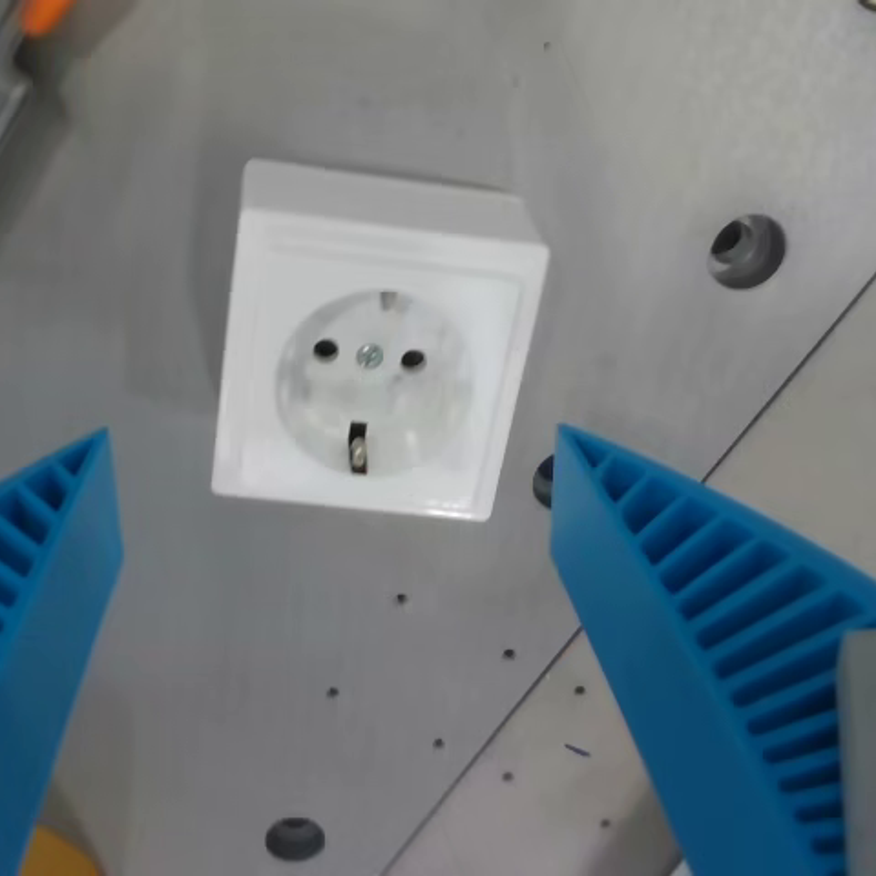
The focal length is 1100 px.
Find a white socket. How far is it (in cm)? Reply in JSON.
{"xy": [387, 292], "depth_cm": 22.4}
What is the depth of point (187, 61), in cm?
24.2
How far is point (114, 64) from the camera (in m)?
0.242
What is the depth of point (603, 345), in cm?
27.5
